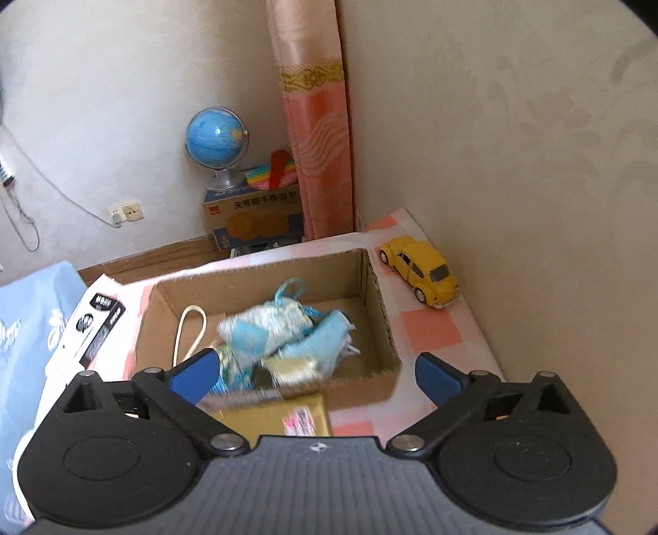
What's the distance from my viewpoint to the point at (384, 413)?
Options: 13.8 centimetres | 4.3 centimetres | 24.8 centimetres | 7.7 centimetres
24.8 centimetres
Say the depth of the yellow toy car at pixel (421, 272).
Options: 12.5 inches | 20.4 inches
12.5 inches
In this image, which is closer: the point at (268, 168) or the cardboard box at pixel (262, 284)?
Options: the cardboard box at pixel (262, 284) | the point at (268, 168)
the cardboard box at pixel (262, 284)
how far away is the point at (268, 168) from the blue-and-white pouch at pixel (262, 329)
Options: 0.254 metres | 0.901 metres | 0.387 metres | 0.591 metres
0.901 metres
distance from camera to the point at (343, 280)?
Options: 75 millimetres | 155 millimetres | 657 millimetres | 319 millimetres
319 millimetres
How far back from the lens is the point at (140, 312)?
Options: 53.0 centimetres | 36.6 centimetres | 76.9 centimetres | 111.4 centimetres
36.6 centimetres
